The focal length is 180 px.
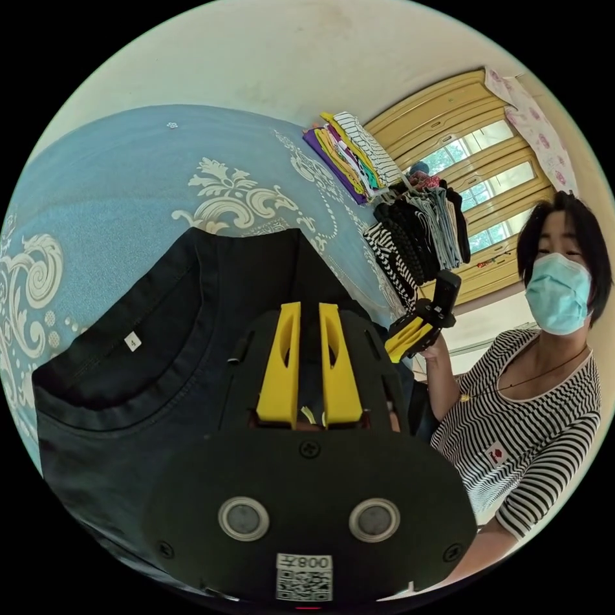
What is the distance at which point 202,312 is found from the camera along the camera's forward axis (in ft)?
0.52

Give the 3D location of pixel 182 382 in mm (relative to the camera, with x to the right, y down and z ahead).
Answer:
(-111, 65, 129)

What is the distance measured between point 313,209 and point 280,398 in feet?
1.31

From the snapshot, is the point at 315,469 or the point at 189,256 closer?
the point at 315,469

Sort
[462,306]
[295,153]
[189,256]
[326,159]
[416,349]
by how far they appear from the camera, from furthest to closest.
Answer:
[462,306] → [326,159] → [295,153] → [416,349] → [189,256]

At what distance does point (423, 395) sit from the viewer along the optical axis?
399 millimetres

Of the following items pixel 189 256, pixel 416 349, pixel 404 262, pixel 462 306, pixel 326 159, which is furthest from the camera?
pixel 462 306

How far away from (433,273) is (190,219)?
909 mm

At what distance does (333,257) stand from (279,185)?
0.605 ft

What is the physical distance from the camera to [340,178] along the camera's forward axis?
0.58 metres

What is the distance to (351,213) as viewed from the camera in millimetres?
520

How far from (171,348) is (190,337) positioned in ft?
0.07

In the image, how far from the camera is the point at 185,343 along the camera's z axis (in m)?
0.14

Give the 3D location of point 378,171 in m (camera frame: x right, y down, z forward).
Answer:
(0.256, -0.498, 0.523)

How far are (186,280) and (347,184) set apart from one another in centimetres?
67.0

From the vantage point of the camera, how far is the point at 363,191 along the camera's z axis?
1.942 feet

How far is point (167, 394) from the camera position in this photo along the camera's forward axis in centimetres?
11.6

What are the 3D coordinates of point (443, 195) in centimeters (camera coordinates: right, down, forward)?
(53.1, -44.1, 50.8)

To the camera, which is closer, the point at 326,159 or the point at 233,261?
the point at 233,261

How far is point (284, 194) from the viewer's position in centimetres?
32.0

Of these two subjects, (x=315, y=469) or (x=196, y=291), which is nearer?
(x=315, y=469)

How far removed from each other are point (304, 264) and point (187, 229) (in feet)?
0.56

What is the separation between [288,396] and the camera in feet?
0.22
